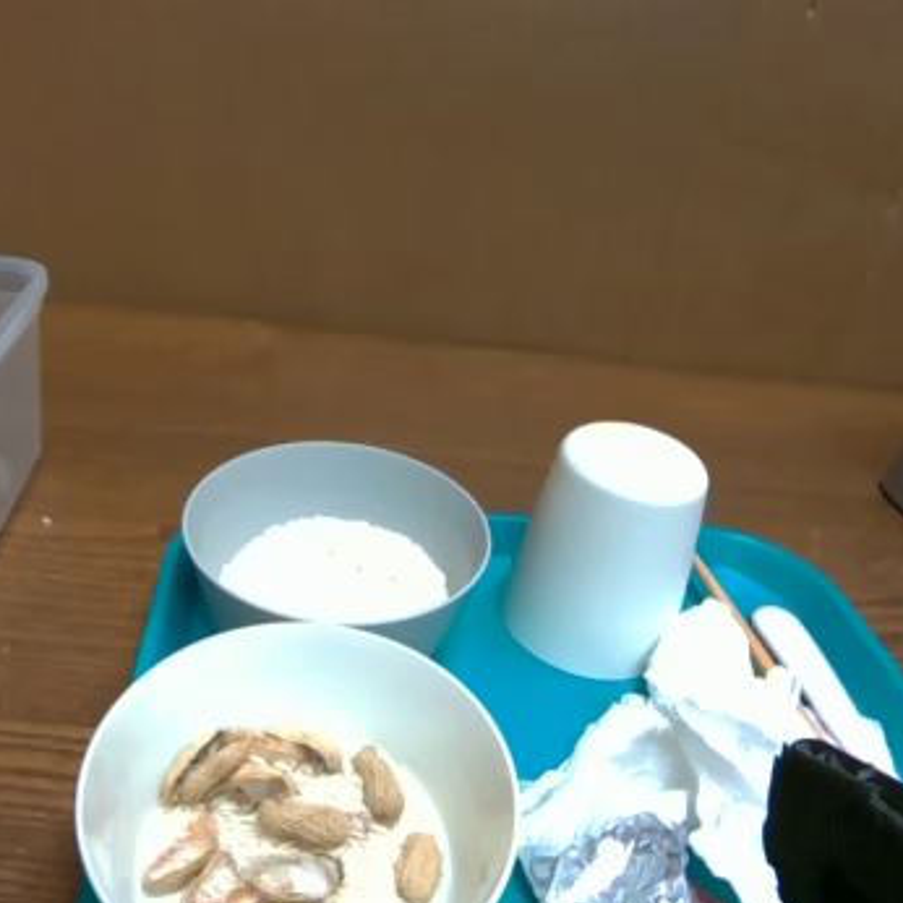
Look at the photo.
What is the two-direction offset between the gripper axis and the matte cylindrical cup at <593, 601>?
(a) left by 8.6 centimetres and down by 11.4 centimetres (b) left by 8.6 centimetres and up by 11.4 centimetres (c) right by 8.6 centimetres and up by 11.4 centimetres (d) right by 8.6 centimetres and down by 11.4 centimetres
d
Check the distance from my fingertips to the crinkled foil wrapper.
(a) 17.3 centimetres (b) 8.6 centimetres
a
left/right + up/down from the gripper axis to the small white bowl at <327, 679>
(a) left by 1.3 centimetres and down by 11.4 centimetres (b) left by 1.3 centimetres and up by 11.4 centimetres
a
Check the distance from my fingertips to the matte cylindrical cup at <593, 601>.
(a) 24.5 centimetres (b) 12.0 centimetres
a
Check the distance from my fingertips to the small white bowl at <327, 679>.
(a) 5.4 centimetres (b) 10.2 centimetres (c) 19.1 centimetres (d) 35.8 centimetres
c
